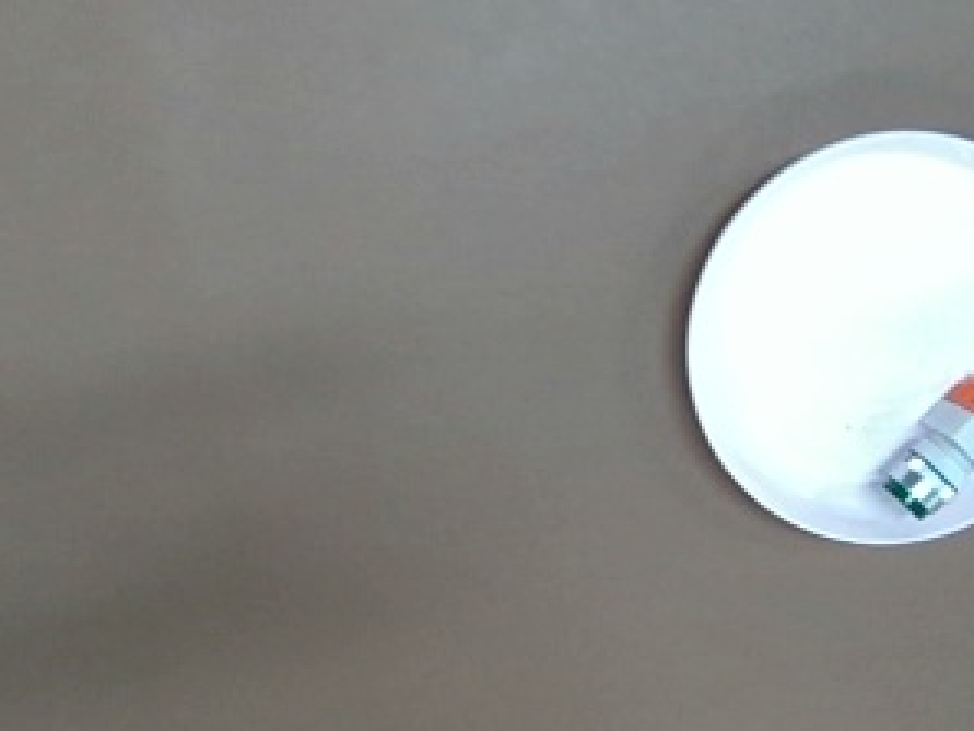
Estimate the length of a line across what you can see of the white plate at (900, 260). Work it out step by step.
True size ~ 18.4 cm
Opposite edges: (893, 132), (893, 542)
Size in the image = 542 - 132 = 410 px
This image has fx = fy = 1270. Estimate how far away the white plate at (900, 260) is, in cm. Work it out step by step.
Depth = focal length * true size / size in the image = 1270 * 18.4 / 410 = 57.0 cm
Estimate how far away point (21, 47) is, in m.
0.554
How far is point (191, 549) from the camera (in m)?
0.595
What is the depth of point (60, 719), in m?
0.610
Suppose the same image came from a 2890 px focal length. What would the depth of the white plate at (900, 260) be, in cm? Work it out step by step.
Depth = focal length * true size / size in the image = 2890 * 18.4 / 410 = 129.7 cm
